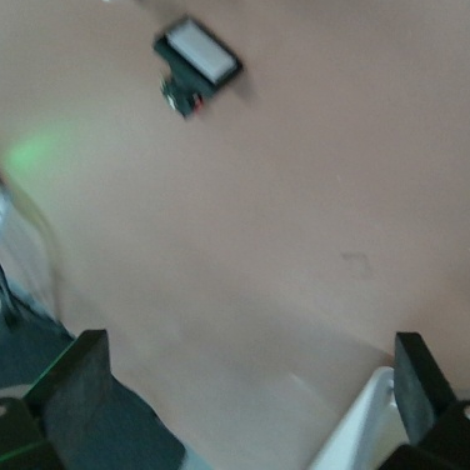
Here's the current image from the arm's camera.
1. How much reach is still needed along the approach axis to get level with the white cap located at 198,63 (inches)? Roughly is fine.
approx. 6 in
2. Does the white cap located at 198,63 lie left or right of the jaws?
left
